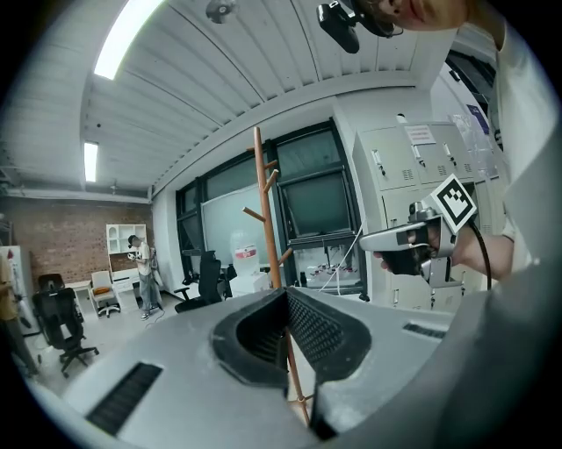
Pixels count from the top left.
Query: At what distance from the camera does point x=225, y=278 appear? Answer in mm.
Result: It's roughly 2128 mm from the lens.
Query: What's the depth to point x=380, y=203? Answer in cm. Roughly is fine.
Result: Somewhere near 69 cm.
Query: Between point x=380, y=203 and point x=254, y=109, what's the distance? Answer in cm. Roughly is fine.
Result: About 191 cm apart.
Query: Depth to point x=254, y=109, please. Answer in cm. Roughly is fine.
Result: The depth is 147 cm.
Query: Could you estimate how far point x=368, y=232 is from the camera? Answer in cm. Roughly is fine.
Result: The camera is 108 cm from point x=368, y=232.
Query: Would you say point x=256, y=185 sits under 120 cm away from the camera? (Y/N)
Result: N.
